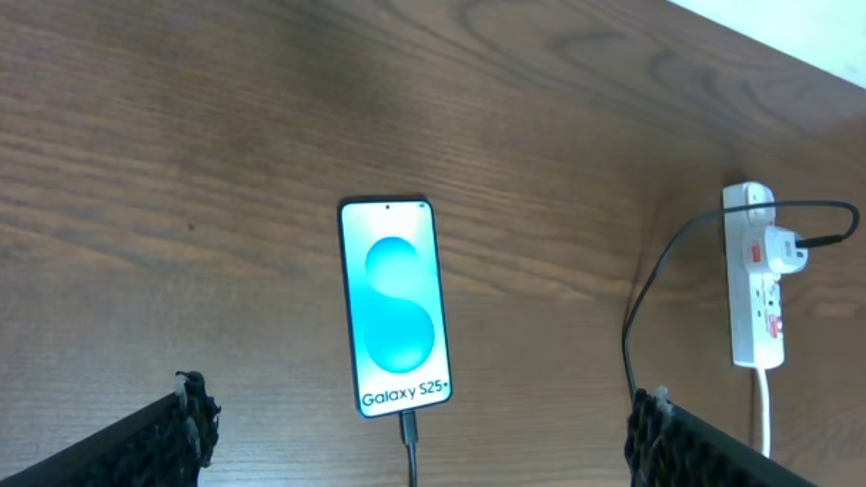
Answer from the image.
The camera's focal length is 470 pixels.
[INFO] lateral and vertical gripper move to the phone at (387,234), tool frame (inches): left: 1.1; down: 2.6
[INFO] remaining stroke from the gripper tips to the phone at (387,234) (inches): 9.8
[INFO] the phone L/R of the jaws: left
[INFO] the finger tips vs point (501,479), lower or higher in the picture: higher
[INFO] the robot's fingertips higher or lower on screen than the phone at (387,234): lower
